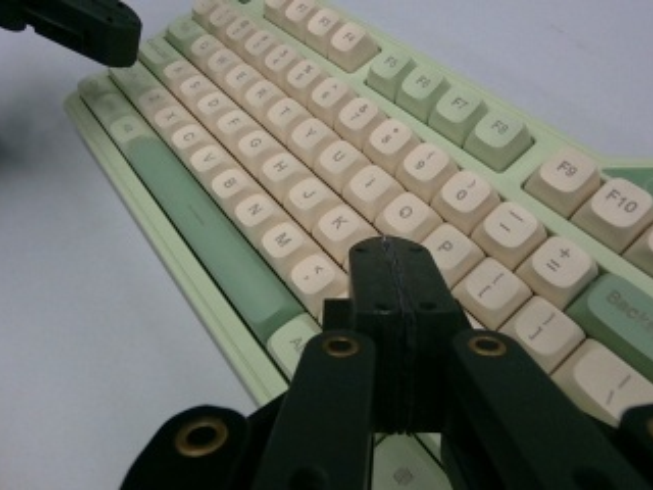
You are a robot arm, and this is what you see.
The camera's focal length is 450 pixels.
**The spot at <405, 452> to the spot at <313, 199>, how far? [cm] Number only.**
9.1

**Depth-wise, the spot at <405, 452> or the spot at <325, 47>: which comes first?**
spot at <405, 452>

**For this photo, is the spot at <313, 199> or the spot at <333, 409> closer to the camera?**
spot at <333, 409>

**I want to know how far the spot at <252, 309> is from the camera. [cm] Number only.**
15.0

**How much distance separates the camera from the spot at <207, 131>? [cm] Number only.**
20.5

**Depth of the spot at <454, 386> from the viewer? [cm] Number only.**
6.5

